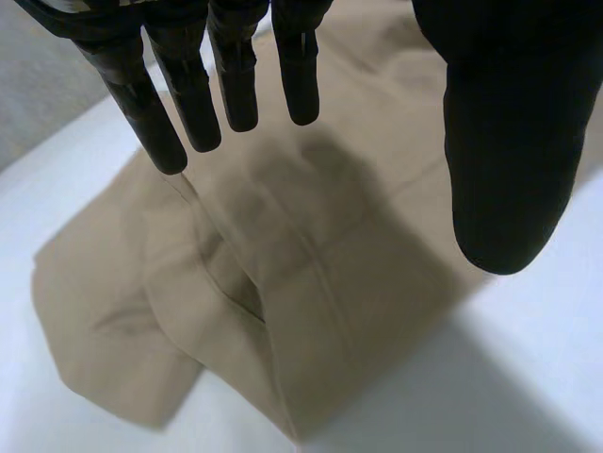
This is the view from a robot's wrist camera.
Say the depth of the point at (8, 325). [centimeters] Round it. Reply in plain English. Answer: The scene depth at the point at (8, 325) is 31 cm.
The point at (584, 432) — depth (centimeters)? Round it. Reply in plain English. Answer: The point at (584, 432) is at a depth of 18 cm.
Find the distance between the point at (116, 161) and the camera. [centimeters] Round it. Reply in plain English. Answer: Judging by eye, the point at (116, 161) is 44 cm from the camera.
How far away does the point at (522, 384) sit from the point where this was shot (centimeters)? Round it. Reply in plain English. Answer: Along the camera's viewing axis, the point at (522, 384) is 19 cm out.
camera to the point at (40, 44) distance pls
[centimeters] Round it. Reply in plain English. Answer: From where the picture was taken, the point at (40, 44) is about 60 cm away.
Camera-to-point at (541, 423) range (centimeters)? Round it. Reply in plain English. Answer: The range from the camera to the point at (541, 423) is 18 cm.
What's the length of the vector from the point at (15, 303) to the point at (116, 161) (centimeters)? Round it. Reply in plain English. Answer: The direct distance between the point at (15, 303) and the point at (116, 161) works out to 19 cm.
